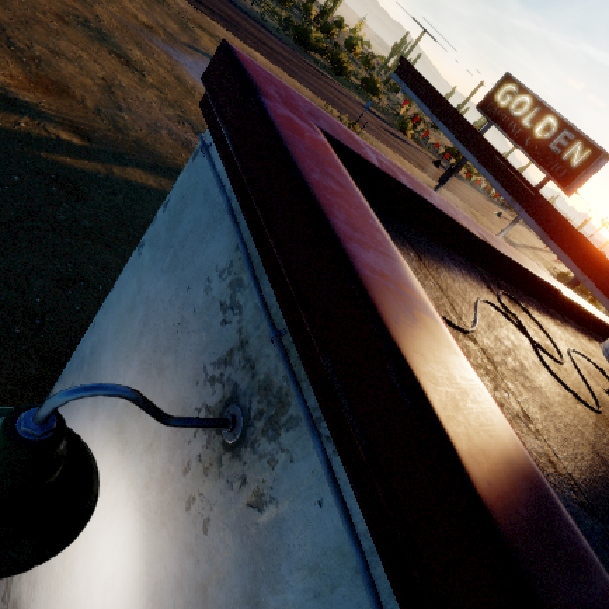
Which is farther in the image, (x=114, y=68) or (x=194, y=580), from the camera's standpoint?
(x=114, y=68)

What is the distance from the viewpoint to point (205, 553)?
137 centimetres

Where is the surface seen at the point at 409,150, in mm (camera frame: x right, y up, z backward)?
(8418, 12098, -35420)

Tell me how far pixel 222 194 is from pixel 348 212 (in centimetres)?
59

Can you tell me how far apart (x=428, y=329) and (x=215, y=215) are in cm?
101

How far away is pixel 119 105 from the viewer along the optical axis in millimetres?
11158

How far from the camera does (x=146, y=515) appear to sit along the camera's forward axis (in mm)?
1687

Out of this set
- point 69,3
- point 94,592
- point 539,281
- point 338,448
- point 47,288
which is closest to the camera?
point 338,448

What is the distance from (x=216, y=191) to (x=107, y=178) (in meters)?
7.99

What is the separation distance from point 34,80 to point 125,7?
325 inches

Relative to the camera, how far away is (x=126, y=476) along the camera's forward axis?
187 cm

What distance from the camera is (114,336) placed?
7.51 ft

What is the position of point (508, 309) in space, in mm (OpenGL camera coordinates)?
(1153, -28, -2403)

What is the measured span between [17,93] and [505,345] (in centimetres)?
1013

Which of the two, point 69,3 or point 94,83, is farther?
point 69,3

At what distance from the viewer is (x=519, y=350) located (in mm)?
2106

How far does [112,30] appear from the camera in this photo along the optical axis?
14.1 meters

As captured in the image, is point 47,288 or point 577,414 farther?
point 47,288

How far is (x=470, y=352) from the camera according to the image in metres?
1.63

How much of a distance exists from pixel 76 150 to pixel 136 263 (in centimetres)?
787

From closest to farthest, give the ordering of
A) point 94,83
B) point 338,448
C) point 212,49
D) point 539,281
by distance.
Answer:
1. point 338,448
2. point 539,281
3. point 94,83
4. point 212,49

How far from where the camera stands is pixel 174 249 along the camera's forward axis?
6.48 feet

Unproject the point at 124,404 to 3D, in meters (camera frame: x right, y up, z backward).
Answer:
(-0.77, -0.44, -2.04)
